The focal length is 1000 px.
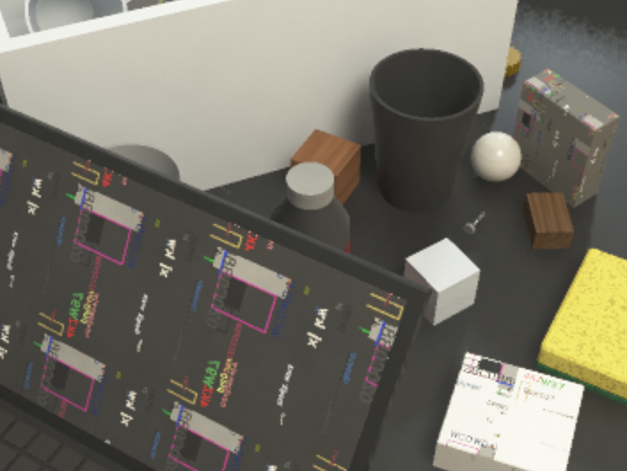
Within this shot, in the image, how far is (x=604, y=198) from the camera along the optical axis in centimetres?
80.2

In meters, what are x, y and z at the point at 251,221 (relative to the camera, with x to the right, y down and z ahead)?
(-0.035, -0.008, 0.557)

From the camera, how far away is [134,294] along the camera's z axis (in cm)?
59.7

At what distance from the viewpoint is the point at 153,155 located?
0.729 m

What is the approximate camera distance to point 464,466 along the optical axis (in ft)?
2.040

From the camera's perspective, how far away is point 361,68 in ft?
2.569

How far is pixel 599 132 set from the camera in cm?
74.1

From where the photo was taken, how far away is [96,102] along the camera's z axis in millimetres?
706

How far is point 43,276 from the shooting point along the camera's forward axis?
624mm

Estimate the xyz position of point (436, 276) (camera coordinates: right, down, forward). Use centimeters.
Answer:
(8.5, 2.9, 69.6)

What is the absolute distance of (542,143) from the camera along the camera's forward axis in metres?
0.789
